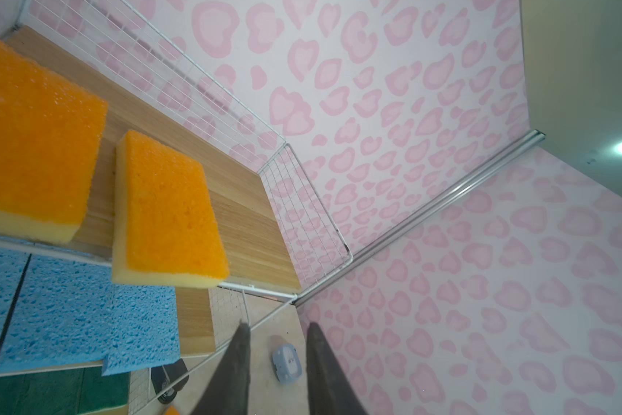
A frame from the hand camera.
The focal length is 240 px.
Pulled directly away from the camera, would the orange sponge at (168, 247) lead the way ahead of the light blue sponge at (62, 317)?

no

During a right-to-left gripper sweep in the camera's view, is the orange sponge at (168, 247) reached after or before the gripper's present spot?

after

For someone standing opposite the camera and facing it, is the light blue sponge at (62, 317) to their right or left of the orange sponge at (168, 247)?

right

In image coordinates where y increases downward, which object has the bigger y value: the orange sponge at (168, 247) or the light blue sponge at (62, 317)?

the light blue sponge

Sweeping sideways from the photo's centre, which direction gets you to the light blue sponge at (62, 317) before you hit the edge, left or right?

left

